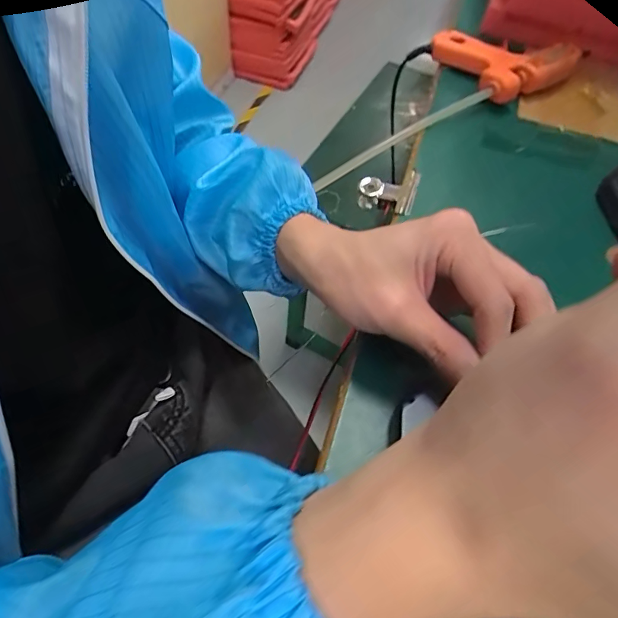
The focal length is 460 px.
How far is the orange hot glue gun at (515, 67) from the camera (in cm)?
45.5
